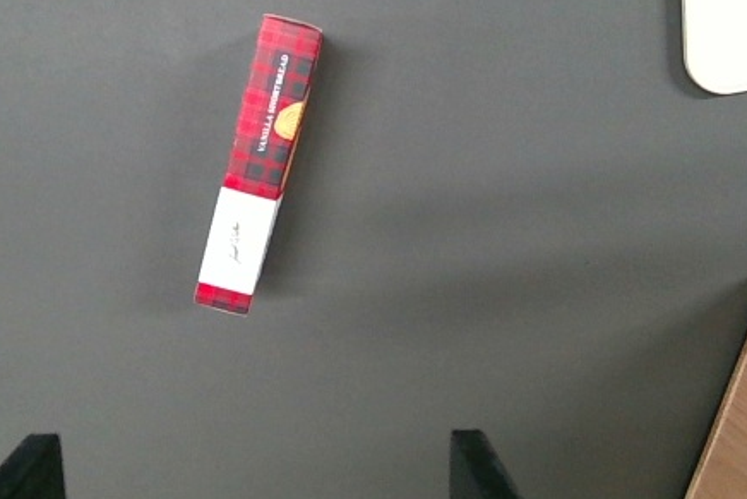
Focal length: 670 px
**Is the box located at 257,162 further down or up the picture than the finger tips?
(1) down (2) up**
(2)

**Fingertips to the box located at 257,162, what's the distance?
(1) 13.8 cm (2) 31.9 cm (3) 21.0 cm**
(2)

